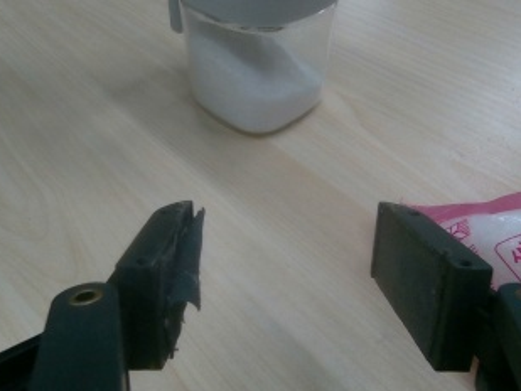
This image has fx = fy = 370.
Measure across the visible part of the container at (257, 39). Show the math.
True size ≈ 8.0 cm
Edges: (189, 66), (326, 66)
Size in the image = 326 − 189 = 137 px
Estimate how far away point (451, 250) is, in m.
0.074
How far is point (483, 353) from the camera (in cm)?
6.7
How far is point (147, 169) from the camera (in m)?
0.201
